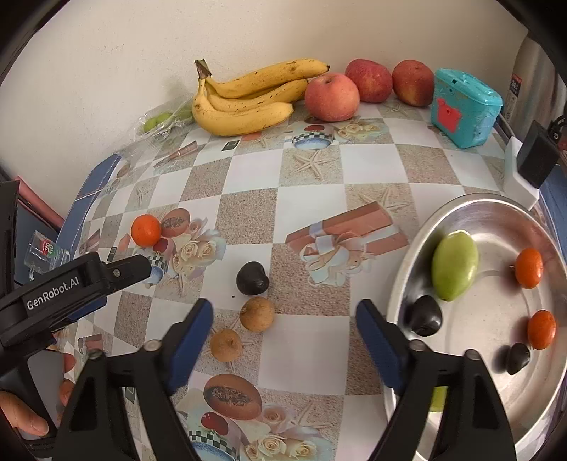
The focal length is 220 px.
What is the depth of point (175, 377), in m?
0.062
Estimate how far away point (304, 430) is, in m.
0.115
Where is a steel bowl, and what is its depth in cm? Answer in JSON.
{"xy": [408, 270], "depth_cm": 12.1}
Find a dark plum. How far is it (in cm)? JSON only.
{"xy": [252, 278], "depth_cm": 16.2}
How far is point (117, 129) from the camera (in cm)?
40.1
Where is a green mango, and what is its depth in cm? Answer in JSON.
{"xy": [454, 265], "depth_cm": 11.2}
